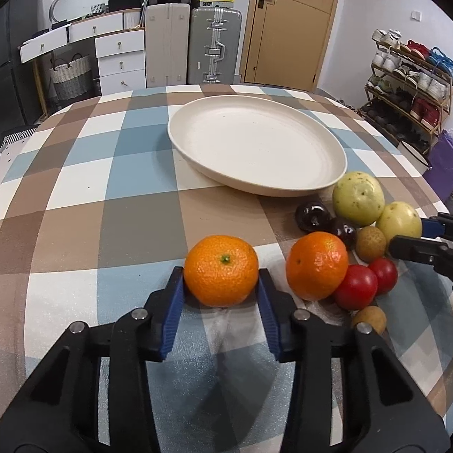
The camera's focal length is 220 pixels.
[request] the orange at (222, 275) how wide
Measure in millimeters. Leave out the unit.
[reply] 39
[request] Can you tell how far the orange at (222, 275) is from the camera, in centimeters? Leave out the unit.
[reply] 10.1
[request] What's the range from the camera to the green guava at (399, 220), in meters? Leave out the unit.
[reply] 0.127
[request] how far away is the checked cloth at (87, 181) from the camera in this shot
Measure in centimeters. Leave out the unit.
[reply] 17.8
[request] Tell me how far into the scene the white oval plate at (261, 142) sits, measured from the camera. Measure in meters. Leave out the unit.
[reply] 0.236
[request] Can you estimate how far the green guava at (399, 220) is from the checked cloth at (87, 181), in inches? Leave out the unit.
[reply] 11.0
